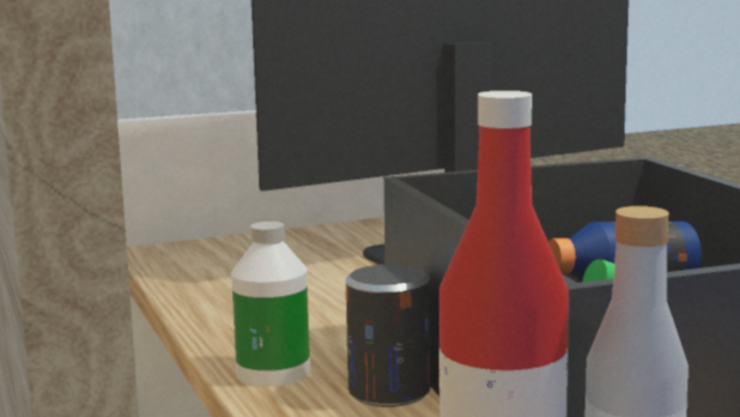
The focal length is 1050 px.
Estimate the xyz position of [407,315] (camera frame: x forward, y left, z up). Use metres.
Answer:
(0.896, -0.032, -0.091)

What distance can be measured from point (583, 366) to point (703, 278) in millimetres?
102

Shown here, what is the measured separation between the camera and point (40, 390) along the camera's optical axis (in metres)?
0.207

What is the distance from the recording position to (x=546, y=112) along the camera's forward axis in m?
1.400

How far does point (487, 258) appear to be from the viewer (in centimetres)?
58.9

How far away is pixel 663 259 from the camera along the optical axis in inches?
23.77

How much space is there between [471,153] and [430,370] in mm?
446

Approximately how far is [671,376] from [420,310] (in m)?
0.329

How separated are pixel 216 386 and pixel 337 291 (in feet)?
0.980

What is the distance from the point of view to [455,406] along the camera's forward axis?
2.002ft

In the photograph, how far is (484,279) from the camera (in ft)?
1.927

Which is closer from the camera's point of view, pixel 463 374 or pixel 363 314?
pixel 463 374

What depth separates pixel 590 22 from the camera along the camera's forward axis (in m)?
1.408

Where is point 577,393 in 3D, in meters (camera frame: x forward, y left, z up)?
(0.686, -0.136, -0.121)

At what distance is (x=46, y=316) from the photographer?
205 mm

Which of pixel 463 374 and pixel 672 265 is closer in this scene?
pixel 463 374

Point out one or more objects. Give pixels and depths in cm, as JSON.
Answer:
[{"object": "monitor", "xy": [432, 28], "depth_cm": 129.2}, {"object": "bottle", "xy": [503, 330], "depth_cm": 58.4}]
